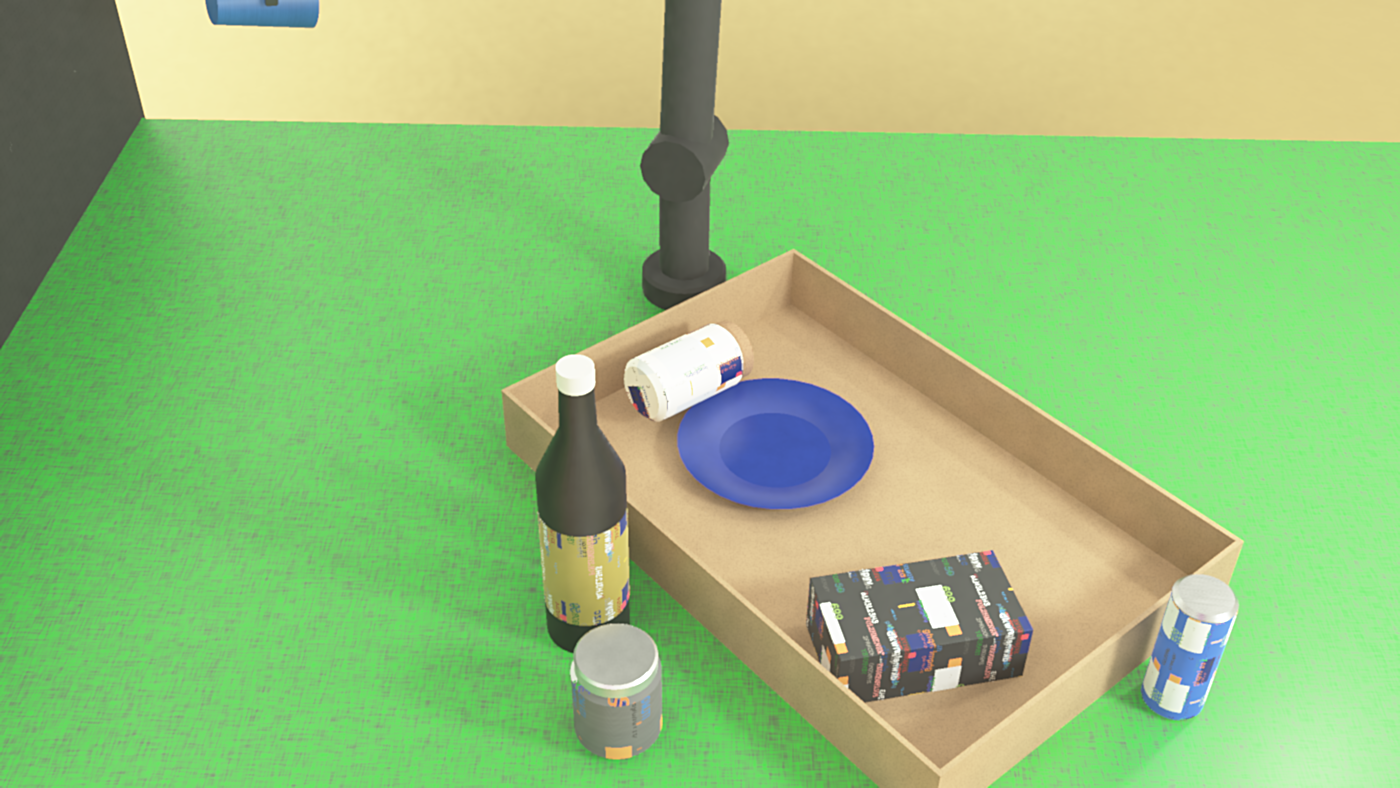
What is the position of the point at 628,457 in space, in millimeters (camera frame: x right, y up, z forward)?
(-73, -65, 1525)

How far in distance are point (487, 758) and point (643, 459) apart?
38.8cm

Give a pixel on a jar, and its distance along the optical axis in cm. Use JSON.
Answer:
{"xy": [688, 370], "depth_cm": 151.5}

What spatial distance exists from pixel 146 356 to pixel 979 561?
941 millimetres

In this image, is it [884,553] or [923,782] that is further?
[884,553]

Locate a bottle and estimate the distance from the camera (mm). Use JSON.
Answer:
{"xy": [581, 515], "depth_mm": 1215}

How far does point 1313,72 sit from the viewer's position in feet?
12.862

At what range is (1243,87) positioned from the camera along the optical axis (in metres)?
3.852

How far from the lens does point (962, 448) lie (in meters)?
1.542

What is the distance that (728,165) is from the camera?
197.4cm

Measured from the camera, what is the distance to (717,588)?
1.304m

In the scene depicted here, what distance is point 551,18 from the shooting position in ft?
13.476

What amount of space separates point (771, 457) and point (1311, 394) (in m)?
0.607

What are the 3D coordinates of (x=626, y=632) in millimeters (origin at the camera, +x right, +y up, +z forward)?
(-61, -197, 1224)

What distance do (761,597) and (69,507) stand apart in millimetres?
688

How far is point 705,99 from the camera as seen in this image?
1567 mm

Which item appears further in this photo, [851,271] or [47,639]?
[851,271]

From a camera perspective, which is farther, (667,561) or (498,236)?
(498,236)

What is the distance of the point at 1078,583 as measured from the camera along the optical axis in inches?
55.04
